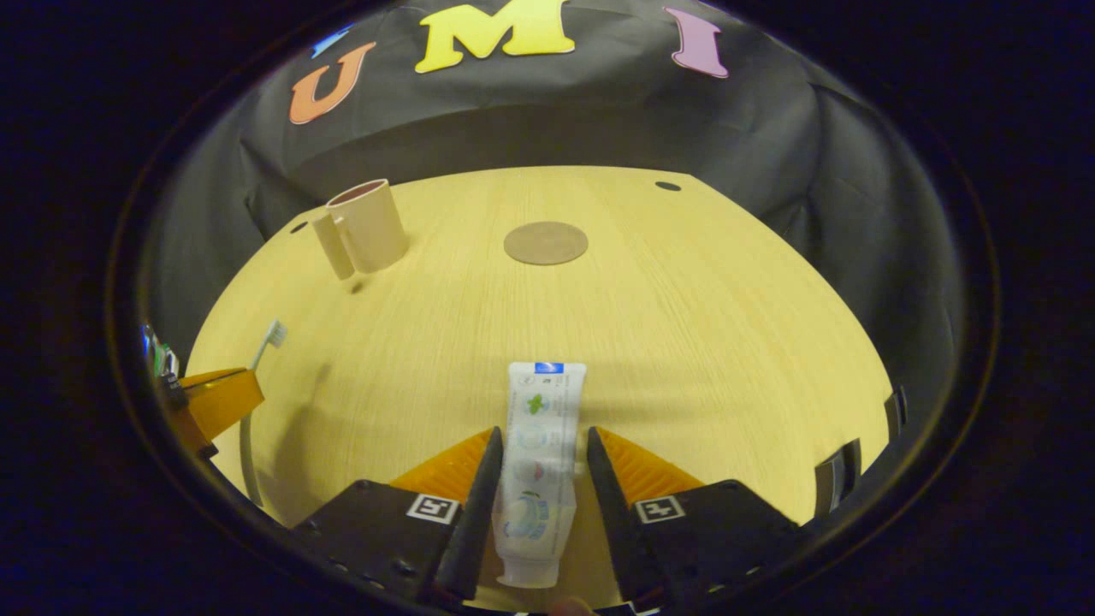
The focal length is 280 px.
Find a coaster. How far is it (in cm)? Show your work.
Location: (546, 243)
Edges: (504, 243), (588, 243)
Size in the image = 588 - 504 = 84 px
Actual size: about 9.4 cm
Distance = focal length * actual size / size in the image = 280 * 9.4 / 84 = 31.3 cm
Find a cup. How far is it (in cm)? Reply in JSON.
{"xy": [366, 226], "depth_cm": 24.2}
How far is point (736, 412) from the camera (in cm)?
15.6
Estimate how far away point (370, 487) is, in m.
0.065
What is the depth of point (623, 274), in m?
0.257
